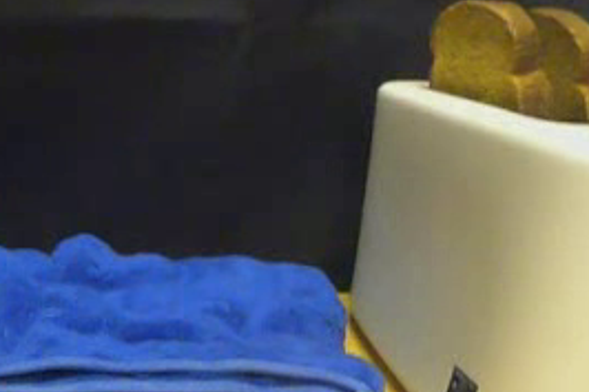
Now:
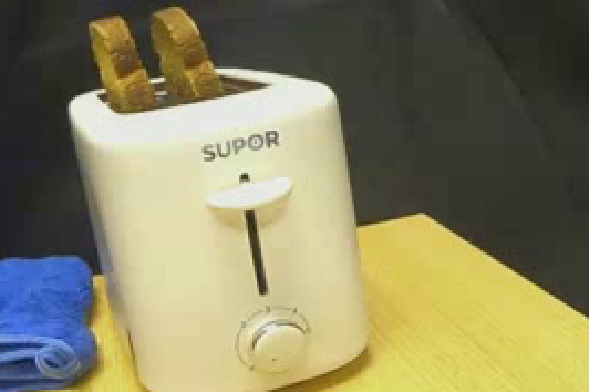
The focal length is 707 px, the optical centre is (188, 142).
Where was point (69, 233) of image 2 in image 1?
[318, 238]
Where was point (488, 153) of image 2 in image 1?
out of view
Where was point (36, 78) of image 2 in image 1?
[322, 49]
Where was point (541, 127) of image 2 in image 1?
out of view
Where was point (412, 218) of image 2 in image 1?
out of view
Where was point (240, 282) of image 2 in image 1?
out of view
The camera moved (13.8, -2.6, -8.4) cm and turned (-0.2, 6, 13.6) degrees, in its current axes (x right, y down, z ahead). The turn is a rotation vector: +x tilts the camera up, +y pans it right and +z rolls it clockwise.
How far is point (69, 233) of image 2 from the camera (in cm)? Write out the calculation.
Match in image 1: (318, 238)
Lens distortion: too large to triangulate
Depth: about 54.6 cm
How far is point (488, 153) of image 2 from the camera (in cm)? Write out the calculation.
Match in image 1: out of view, so can't triangulate
Depth: about 55.4 cm
